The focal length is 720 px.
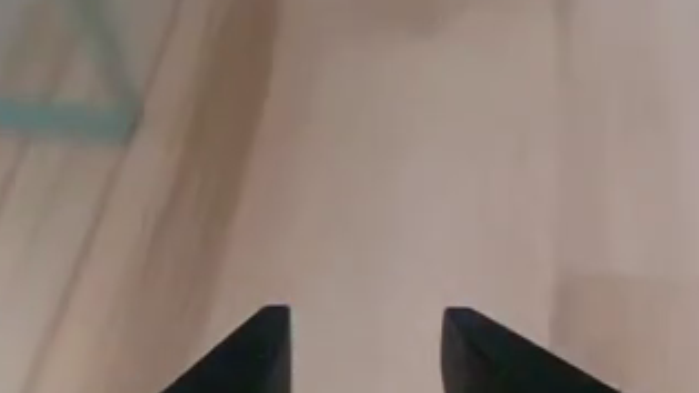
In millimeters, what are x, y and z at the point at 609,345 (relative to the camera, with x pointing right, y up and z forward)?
(79, -46, 224)

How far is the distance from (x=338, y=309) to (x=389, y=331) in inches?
0.71

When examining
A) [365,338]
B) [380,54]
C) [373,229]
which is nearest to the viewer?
[365,338]

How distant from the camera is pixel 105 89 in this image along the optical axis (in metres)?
0.29

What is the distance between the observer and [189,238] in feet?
0.82

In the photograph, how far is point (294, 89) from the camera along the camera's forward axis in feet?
0.95

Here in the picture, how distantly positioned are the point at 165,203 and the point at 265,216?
1.49 inches

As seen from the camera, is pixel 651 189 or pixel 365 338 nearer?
pixel 365 338

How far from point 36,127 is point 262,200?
0.10 meters

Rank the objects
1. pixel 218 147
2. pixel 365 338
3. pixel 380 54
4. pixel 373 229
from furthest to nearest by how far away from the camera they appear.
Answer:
1. pixel 380 54
2. pixel 218 147
3. pixel 373 229
4. pixel 365 338

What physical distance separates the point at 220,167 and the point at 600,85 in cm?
14.9

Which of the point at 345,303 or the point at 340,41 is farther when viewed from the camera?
the point at 340,41

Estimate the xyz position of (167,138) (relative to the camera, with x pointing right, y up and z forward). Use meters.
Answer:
(-0.071, 0.022, 0.277)

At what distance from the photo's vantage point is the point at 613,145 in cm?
26.7

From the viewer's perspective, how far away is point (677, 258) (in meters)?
0.24

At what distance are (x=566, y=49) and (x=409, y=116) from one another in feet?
0.23

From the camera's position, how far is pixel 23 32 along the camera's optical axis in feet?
1.03

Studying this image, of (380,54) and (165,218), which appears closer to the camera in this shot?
(165,218)

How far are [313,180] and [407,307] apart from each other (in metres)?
0.06

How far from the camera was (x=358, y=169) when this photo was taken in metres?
0.27

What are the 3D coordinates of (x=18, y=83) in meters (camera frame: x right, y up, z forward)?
(-0.141, 0.048, 0.297)

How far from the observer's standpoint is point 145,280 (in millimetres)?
242

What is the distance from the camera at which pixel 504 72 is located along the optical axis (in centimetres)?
28.9
